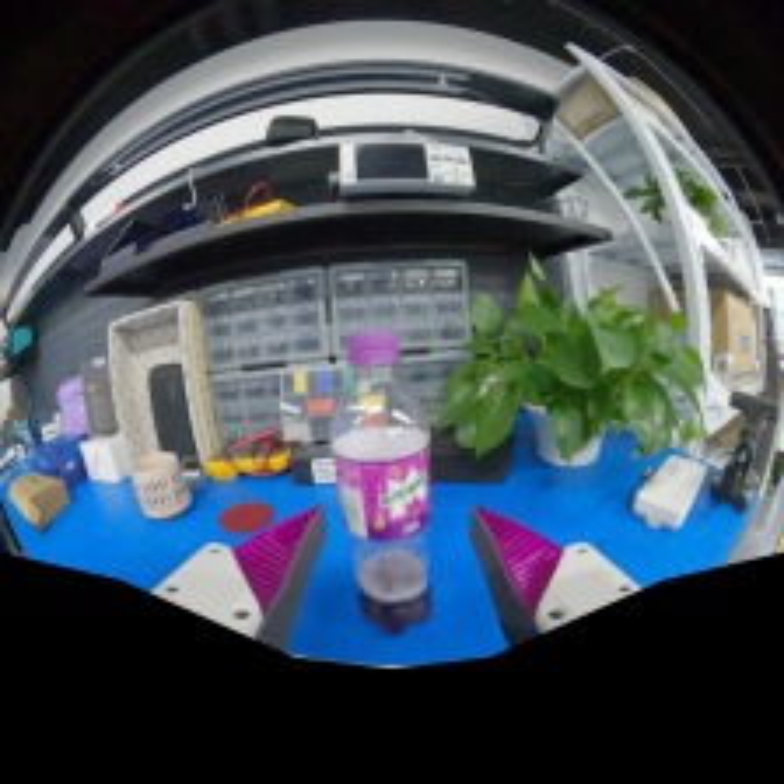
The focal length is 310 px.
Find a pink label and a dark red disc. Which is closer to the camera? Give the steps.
Pink label: pixel (386, 502), depth ≈ 16.2 cm
Dark red disc: pixel (250, 516), depth ≈ 38.4 cm
Compare the depths: 16.2 < 38.4
Closer: pink label
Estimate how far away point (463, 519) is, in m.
0.365
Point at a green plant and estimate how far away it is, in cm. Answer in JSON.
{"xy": [523, 362], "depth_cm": 35.6}
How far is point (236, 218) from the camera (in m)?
0.450
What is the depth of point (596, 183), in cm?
64.0
